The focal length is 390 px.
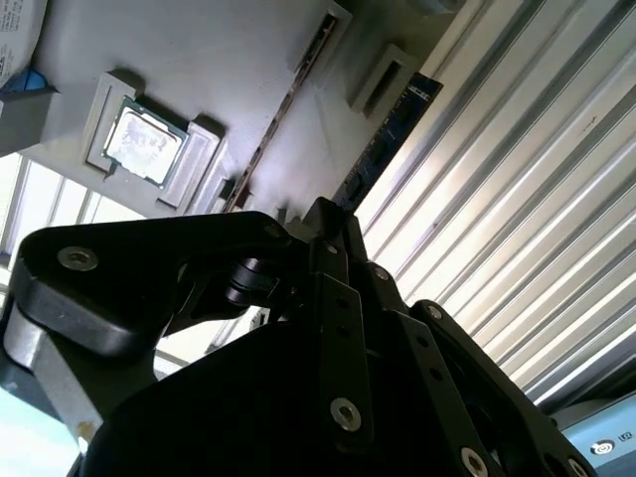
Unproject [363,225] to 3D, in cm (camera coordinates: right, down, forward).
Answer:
(2.9, -0.8, 25.2)

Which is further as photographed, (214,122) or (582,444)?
(582,444)

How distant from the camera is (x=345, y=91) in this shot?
0.206 m

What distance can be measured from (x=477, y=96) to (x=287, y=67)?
4.12 inches

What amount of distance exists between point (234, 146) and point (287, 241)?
0.396 ft

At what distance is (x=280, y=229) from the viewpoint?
12.0 cm

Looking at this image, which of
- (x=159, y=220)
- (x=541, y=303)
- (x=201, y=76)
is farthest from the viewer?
(x=541, y=303)

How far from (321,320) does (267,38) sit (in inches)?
6.44

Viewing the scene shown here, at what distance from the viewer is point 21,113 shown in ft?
0.616

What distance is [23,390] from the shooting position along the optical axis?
7.5cm

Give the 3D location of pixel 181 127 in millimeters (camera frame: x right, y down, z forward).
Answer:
(-74, -60, 214)

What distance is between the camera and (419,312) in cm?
11.4

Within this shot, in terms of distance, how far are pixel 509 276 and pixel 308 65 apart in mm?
193

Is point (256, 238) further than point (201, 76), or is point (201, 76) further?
point (201, 76)

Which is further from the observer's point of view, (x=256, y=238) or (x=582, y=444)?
(x=582, y=444)

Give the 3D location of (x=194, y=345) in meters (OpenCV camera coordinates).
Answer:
(-0.095, 0.083, 0.302)

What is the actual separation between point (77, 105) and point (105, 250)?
0.571 ft

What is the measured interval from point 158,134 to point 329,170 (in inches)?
3.71

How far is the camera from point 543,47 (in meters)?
0.203

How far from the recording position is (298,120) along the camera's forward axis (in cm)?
21.3

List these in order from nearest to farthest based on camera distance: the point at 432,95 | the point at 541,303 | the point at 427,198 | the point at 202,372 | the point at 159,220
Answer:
the point at 202,372
the point at 159,220
the point at 432,95
the point at 427,198
the point at 541,303

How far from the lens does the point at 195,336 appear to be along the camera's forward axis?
29.8cm

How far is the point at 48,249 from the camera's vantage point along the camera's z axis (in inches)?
2.81
